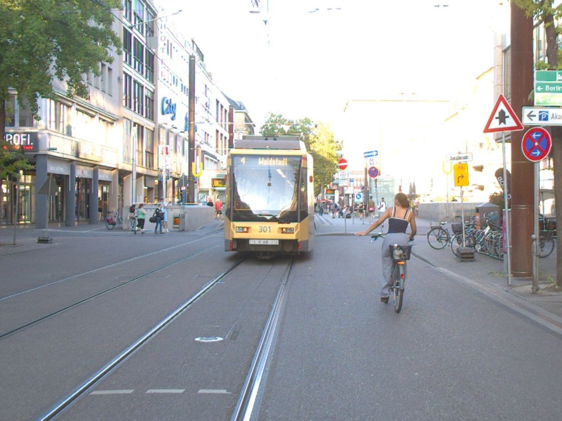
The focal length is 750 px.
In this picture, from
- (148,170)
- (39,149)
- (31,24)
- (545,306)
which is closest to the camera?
(545,306)

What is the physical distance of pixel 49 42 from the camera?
74.5 ft

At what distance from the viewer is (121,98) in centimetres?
5758

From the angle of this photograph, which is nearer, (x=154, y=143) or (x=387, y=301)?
(x=387, y=301)

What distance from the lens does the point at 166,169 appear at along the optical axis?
7114cm

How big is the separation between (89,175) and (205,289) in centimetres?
3933

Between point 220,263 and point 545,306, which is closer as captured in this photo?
point 545,306

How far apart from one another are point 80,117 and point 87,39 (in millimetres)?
23820

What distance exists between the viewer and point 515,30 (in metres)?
16.2

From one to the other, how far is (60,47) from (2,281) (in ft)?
36.1

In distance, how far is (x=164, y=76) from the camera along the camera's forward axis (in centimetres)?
7150

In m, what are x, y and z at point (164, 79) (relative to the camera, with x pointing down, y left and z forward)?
(-11.78, 10.84, 71.49)

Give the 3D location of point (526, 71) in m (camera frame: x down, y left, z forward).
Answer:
(-2.94, -5.43, 16.13)

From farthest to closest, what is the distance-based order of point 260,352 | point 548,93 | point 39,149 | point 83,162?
point 83,162 → point 39,149 → point 548,93 → point 260,352

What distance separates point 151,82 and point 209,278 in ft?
180

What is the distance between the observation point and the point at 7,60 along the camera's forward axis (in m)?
22.9

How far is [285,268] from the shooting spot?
61.6 ft

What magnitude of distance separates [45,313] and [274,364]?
502 centimetres

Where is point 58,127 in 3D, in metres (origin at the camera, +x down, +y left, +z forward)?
(-4.66, 12.99, 45.17)

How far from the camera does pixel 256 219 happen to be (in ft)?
64.9

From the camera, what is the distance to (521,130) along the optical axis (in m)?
14.2

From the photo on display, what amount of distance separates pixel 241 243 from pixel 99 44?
10.7 m
